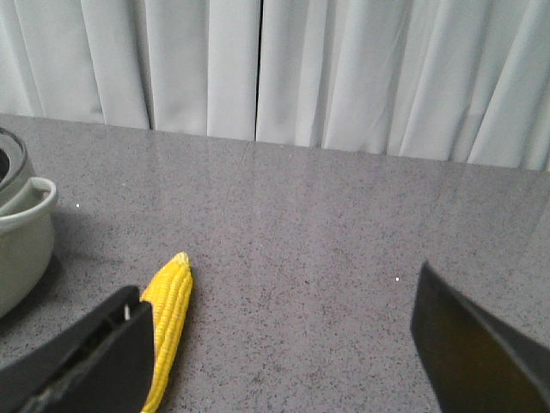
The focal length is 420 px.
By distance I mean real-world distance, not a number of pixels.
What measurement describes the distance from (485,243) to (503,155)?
263 millimetres

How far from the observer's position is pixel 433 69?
27.05 inches

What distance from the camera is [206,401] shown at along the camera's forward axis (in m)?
0.357

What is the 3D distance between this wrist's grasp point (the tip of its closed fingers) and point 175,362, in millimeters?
308

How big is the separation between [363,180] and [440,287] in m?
0.604

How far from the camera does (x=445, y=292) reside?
10.0cm

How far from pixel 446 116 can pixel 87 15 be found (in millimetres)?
620

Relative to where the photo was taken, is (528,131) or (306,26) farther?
(528,131)

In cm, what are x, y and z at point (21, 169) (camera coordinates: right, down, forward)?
(-22.8, -2.4, 38.8)

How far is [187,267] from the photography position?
0.444 m

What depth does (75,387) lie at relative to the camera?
0.251 ft

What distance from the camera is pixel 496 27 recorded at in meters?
0.651

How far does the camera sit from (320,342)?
0.414m

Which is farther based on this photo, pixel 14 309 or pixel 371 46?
pixel 371 46

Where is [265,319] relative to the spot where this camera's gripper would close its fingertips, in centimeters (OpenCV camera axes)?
(-1.0, 9.4, 31.8)

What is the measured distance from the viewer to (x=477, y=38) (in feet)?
2.154

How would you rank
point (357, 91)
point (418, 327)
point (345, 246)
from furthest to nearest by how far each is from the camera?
point (357, 91), point (345, 246), point (418, 327)

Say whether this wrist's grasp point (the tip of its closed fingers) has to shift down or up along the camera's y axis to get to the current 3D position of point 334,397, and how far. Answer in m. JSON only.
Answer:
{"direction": "down", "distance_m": 0.140}

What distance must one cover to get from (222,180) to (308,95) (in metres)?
0.222

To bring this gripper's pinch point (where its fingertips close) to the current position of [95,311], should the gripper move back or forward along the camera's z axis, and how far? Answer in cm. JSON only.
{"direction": "back", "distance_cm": 2.0}

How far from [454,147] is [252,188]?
38.6 cm

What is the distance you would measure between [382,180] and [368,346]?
34.5cm

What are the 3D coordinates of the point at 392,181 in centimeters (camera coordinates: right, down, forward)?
(19.7, -2.4, 69.6)

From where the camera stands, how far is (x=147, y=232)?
541mm

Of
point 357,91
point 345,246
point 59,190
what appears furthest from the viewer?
point 357,91

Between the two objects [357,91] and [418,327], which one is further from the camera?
[357,91]

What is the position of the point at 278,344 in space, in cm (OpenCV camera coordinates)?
(0.5, 14.2, 40.9)
